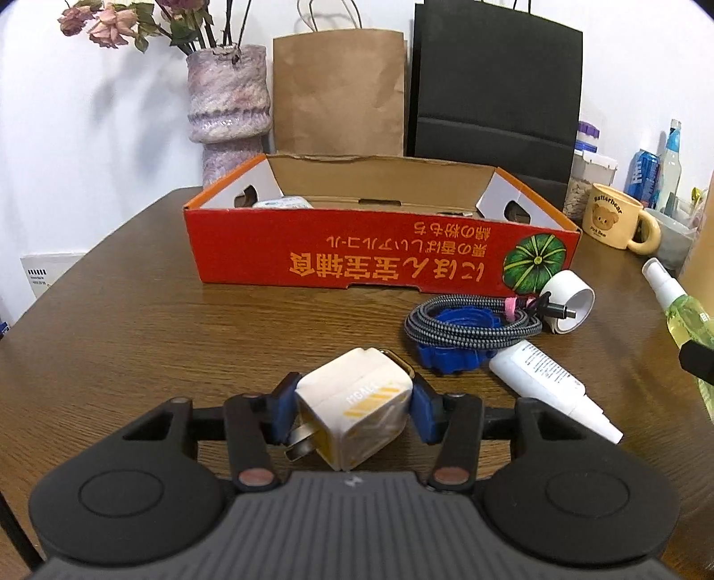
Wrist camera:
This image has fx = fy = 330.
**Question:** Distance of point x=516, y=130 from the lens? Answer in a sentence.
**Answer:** It's about 39.4cm away.

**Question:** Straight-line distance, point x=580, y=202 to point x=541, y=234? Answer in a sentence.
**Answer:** My estimate is 33.9cm.

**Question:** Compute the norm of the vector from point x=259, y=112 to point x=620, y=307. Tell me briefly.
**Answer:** Estimated: 52.8cm.

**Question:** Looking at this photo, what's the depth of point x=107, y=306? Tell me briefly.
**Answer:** About 24.2cm from the camera.

